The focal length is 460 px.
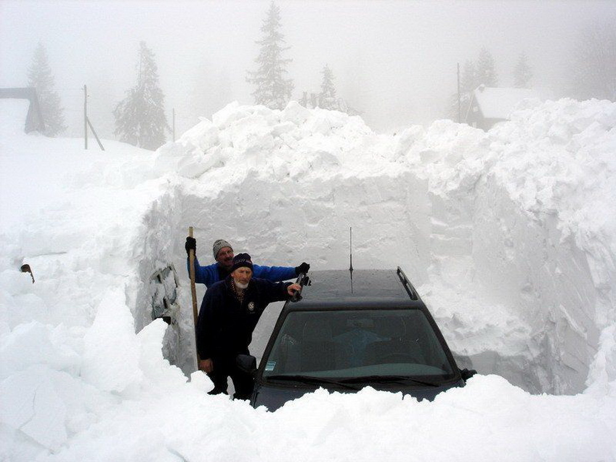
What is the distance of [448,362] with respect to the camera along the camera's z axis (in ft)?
10.7

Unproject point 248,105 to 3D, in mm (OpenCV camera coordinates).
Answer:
(-1283, -2705, 10031)

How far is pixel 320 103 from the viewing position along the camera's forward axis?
103 feet

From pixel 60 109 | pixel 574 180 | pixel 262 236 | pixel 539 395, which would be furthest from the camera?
pixel 60 109

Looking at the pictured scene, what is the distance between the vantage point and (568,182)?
5086 mm

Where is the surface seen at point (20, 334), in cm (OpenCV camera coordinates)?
(-135, 48, 217)

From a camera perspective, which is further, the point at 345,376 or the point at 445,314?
the point at 445,314

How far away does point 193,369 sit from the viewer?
21.9ft

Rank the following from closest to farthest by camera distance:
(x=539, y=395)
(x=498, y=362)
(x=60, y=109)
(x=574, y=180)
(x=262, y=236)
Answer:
(x=539, y=395)
(x=574, y=180)
(x=498, y=362)
(x=262, y=236)
(x=60, y=109)

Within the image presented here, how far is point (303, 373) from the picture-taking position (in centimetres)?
323

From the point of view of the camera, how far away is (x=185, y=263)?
7.52 metres

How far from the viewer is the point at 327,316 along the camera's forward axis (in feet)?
11.6

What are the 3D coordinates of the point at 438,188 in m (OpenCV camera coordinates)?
(2.26, -0.74, 8.03)

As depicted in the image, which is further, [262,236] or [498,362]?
[262,236]

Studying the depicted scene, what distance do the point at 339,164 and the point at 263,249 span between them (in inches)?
80.1

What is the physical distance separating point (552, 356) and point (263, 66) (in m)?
29.8

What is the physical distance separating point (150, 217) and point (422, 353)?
12.3ft

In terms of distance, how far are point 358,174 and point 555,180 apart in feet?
11.1

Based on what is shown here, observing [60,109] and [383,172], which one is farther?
[60,109]

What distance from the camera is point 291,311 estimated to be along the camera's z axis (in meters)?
3.62

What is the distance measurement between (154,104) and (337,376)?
1329 inches

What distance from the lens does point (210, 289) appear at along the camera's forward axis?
4.57 m

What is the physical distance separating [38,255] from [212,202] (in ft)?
11.5
